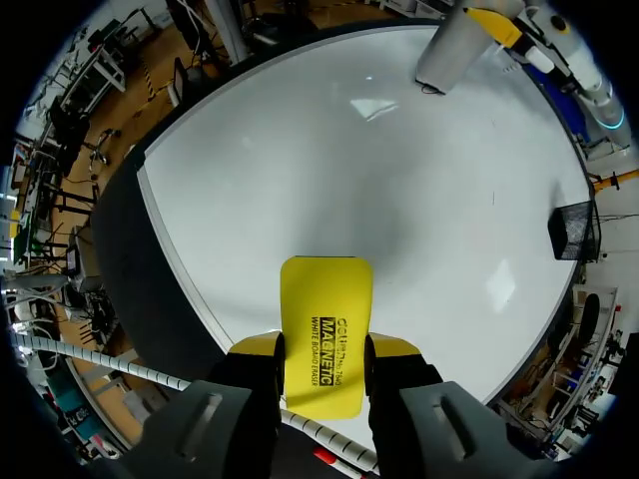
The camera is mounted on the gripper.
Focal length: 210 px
camera distance difference the spot at pixel column 457, row 178 vs the spot at pixel column 303, row 288: 8.2 cm.
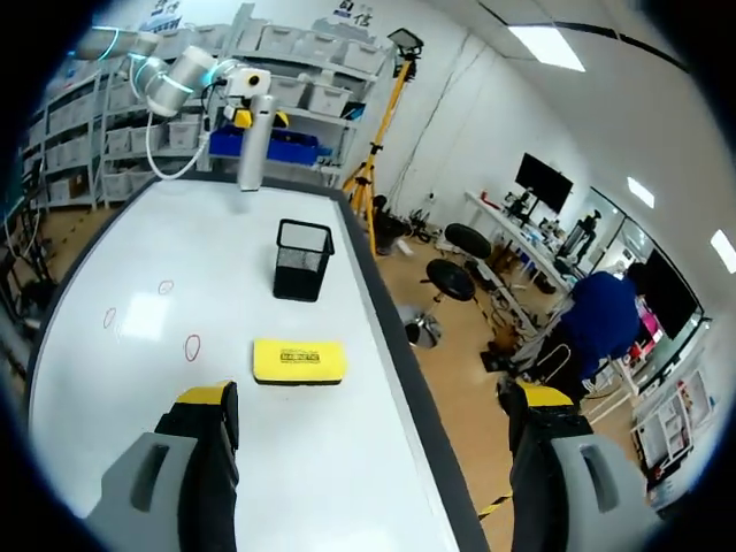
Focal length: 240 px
camera distance difference the spot at pixel column 298, row 314 vs the eraser located at column 299, row 360: 8.0 cm.
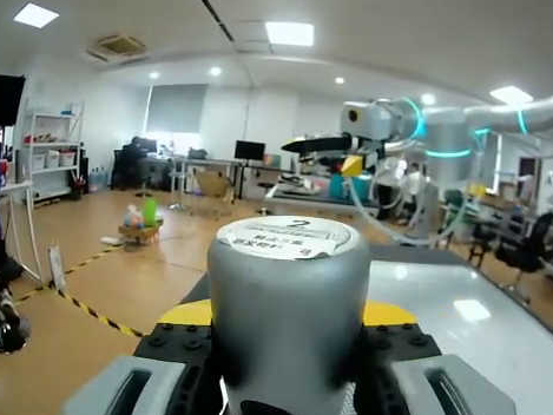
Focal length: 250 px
camera distance difference the spot at pixel column 217, row 103 vs the spot at pixel column 289, row 77: 69.1 cm.
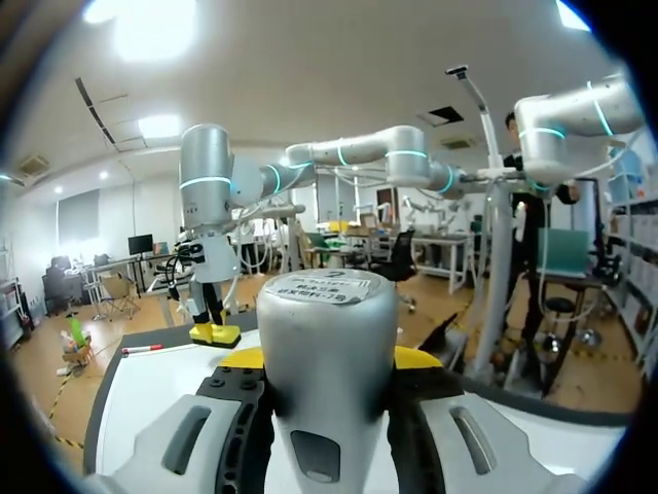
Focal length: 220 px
camera distance difference the spot at pixel column 345, row 135 vs the probe located at column 327, row 351: 350.6 cm.
